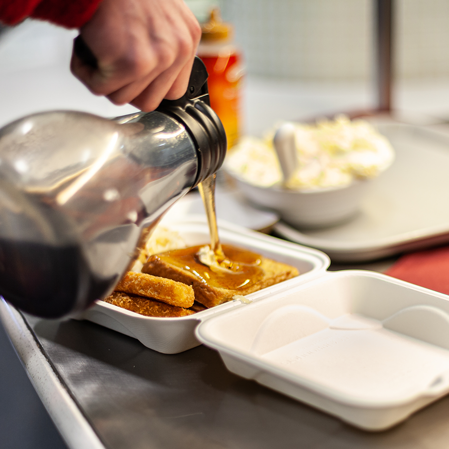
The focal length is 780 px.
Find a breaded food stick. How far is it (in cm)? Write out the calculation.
Pixel: (146, 305)
Edges: (104, 298), (193, 313)
Size in pixels = √((193 - 104)² + (313 - 298)²) = 90 px
Physical size ≈ 7.3 cm
Depth = focal length × physical size / size in pixels = 780 × 7.3 / 90 = 63.3 cm
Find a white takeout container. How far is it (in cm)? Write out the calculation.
Pixel: (187, 325)
Edges: (77, 317), (319, 251)
Size in pixels = √((319 - 77)² + (317 - 251)²) = 251 px
Physical size ≈ 21.0 cm
Depth = focal length × physical size / size in pixels = 780 × 21.0 / 251 = 65.3 cm
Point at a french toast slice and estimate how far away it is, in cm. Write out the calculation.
Pixel: (213, 279)
Edges: (141, 269), (297, 275)
Size in pixels = √((297 - 141)² + (275 - 269)²) = 156 px
Physical size ≈ 13.1 cm
Depth = focal length × physical size / size in pixels = 780 × 13.1 / 156 = 65.5 cm
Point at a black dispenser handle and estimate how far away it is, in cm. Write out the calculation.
Pixel: (185, 113)
Edges: (79, 35), (226, 147)
Size in pixels = √((226 - 79)² + (147 - 35)²) = 185 px
Physical size ≈ 13.8 cm
Depth = focal length × physical size / size in pixels = 780 × 13.8 / 185 = 58.2 cm
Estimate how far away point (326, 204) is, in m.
0.83
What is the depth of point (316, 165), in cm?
86.5
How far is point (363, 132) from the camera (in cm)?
93.0
